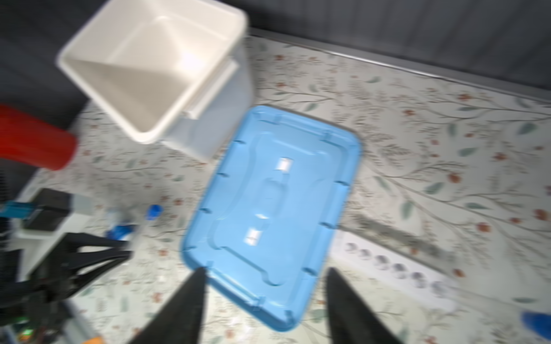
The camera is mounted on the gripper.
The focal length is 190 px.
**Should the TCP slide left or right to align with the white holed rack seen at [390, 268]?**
Right

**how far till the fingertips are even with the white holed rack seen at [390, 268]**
Roughly 10.9 cm

